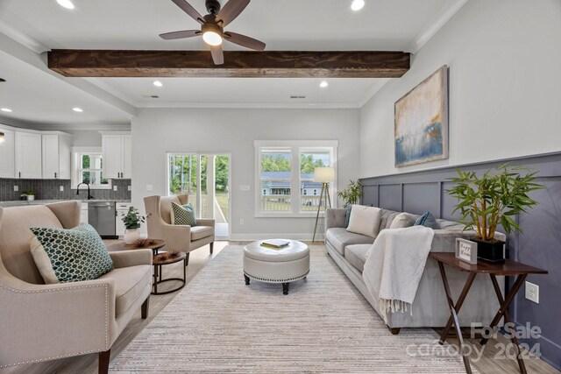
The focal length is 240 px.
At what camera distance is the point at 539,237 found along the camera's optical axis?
1.64m

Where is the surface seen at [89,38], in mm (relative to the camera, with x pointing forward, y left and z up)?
(2998, 2396, 1862)

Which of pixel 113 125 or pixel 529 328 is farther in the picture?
pixel 113 125

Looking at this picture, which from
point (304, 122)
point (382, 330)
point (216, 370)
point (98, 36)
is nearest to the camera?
point (216, 370)

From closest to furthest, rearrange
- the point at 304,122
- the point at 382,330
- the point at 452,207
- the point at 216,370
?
the point at 216,370
the point at 382,330
the point at 452,207
the point at 304,122

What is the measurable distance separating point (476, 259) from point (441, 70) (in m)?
2.04

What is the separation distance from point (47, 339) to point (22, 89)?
451 cm

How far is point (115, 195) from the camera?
592 cm

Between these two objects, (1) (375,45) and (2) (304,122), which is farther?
(2) (304,122)

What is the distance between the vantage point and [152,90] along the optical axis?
14.8 ft

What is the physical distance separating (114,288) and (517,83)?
10.2ft

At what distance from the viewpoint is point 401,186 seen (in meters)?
3.50

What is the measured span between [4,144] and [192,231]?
5022mm

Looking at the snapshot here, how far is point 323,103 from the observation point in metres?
5.13

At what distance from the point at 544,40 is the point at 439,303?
1994 mm

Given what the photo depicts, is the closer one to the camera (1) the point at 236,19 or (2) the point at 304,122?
(1) the point at 236,19

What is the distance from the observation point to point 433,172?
2.78m

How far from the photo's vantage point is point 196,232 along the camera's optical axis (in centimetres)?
367

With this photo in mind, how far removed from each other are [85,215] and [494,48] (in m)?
7.27

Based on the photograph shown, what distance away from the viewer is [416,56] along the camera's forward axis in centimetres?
314

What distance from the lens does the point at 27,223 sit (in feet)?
5.31

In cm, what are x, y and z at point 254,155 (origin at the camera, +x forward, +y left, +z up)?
(521, 56, 69)

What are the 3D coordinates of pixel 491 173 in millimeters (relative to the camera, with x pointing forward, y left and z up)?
(2031, -1795, 112)
